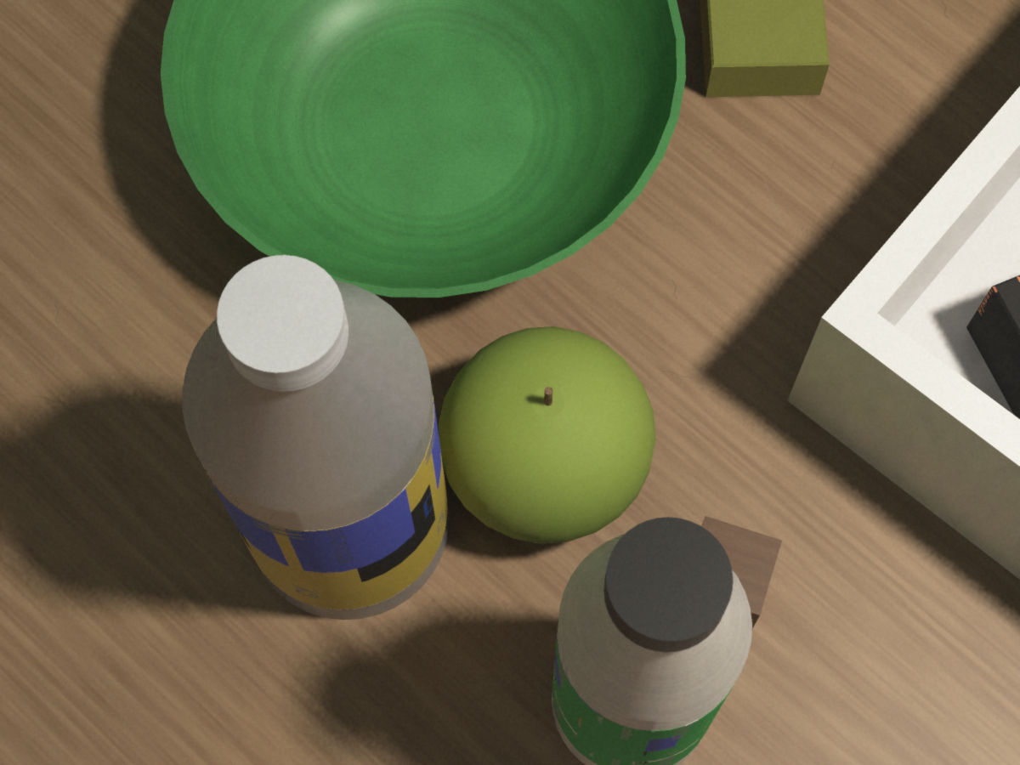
Checking the bottle located at [648, 645] against the bowl located at [422, 128], the one with less depth is the bottle.
The real-world distance between the point at [543, 676] and the bottle located at [648, 645] is approximately 0.156m.
In this image, the depth of the point at [597, 539] is roughly 0.598m.
The point at [672, 346] is at a depth of 0.622m.
The distance separating the point at [269, 631] and the bowl located at [422, 128] is roughly 0.186m.
Looking through the camera, the point at [93, 382] is about 0.618m away.
In this photo, of the point at [269, 631] and the point at [614, 579], the more distant one is the point at [269, 631].
